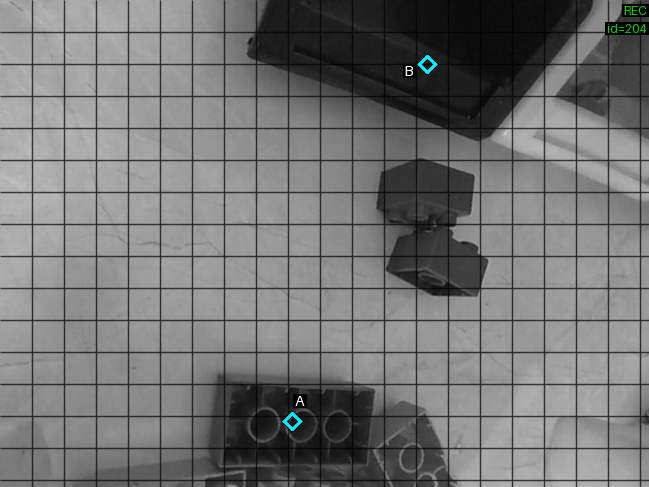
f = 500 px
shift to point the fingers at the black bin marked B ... Right: 0.056 m, up: 0.053 m
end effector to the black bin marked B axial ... 0.154 m
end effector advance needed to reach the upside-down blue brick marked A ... 0.087 m
